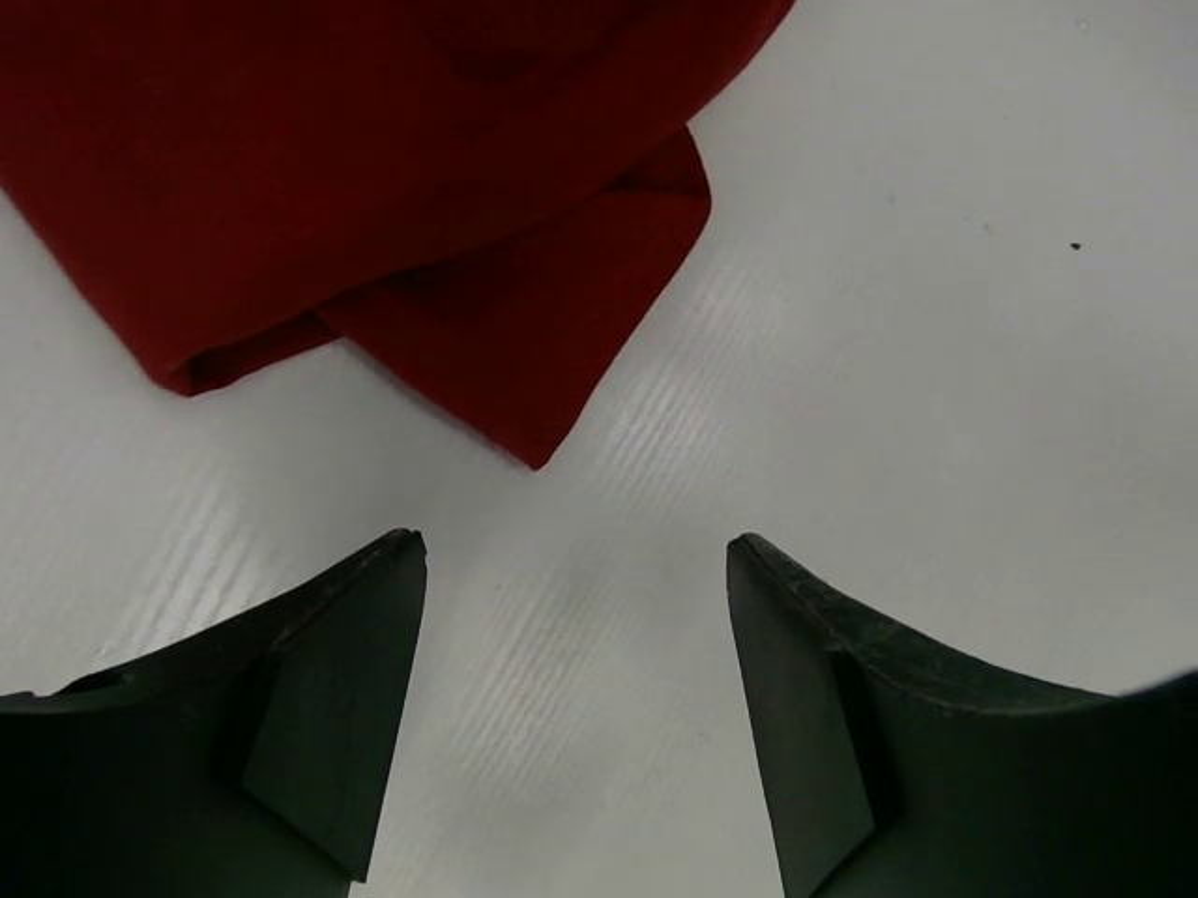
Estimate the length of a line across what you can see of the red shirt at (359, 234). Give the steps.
Real size ≈ 15.6 cm
Opposite edges: (38, 234), (699, 234)
Apparent size = 699 - 38 = 661 px
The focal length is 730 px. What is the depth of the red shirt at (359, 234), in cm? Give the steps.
Depth = focal length * real size / apparent size = 730 * 15.6 / 661 = 17.2 cm
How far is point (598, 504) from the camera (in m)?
0.222
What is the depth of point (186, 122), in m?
0.143
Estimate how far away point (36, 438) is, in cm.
17.4
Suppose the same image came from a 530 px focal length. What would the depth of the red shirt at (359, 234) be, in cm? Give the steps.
Depth = focal length * real size / apparent size = 530 * 15.6 / 661 = 12.5 cm
